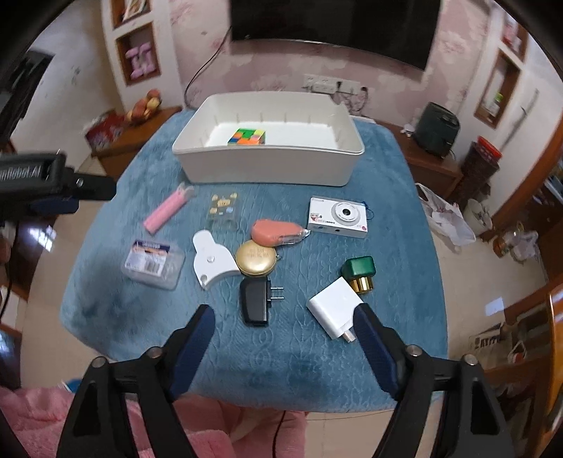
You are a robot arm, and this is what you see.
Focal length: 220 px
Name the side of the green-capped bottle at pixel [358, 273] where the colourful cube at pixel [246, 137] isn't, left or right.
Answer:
Right.
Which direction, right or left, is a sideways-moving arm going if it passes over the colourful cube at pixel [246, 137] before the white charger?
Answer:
Right.
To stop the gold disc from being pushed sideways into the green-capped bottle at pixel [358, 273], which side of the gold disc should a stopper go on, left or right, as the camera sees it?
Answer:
Right.
